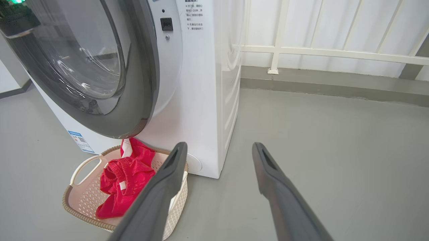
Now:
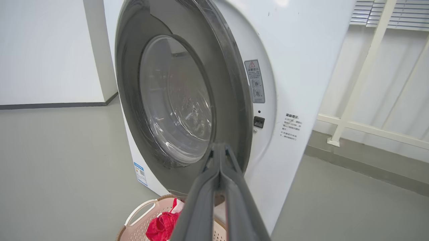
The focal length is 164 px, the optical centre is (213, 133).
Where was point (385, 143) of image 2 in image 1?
[316, 62]
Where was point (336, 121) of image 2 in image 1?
[272, 49]
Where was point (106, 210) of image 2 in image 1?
[55, 187]
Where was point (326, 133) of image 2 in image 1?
[266, 66]
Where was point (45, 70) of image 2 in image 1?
out of view
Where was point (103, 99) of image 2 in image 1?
[18, 86]
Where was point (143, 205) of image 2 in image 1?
[86, 162]
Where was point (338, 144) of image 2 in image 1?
[277, 72]
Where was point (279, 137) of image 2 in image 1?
[187, 31]
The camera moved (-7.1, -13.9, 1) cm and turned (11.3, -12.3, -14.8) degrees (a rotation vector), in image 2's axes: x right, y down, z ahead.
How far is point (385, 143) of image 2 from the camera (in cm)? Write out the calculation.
Match in image 1: (316, 62)
Lens distortion: too large to triangulate
Depth ≈ 111.4 cm
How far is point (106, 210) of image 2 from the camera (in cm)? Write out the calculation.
Match in image 1: (55, 187)
Lens distortion: too large to triangulate
Depth ≈ 71.5 cm
